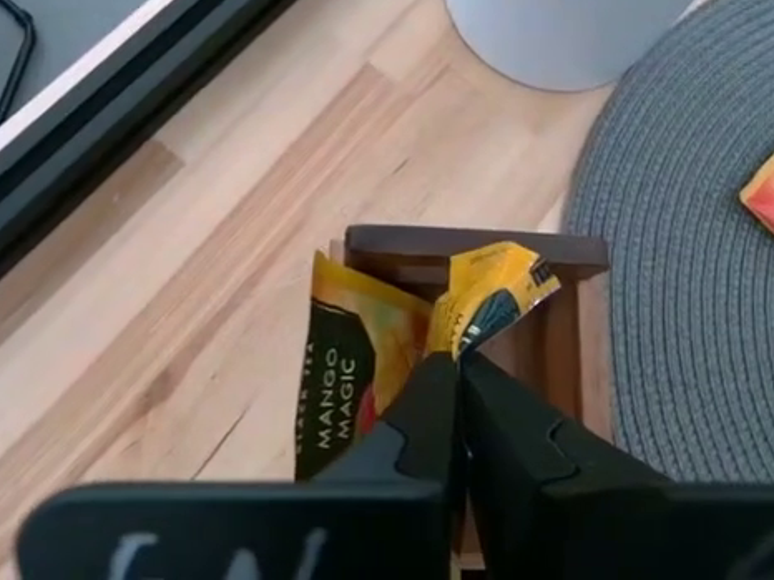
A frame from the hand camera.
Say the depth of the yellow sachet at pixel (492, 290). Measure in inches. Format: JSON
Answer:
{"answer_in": 4.0}
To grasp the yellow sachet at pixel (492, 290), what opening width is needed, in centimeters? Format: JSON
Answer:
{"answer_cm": 2.6}
